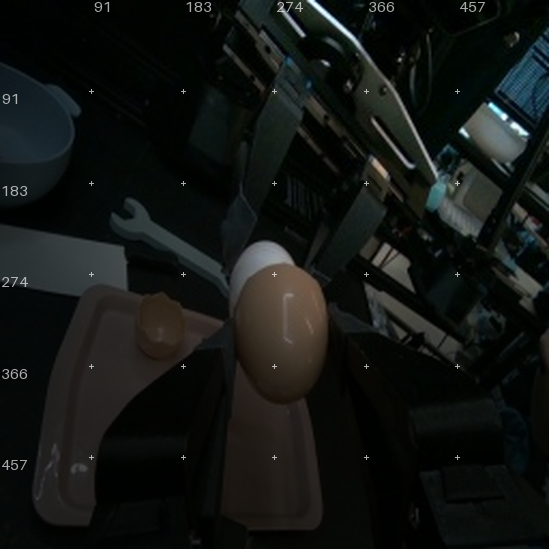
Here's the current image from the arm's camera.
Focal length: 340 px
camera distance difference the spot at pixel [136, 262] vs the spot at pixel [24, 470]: 13.5 cm
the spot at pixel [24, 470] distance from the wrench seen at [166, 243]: 20.7 cm
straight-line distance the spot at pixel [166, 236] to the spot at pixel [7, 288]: 15.2 cm
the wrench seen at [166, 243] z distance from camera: 37.2 cm
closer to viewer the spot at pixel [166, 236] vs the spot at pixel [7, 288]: The spot at pixel [7, 288]
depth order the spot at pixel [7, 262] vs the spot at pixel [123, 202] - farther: The spot at pixel [123, 202]
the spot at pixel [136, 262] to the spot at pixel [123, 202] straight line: 7.3 cm
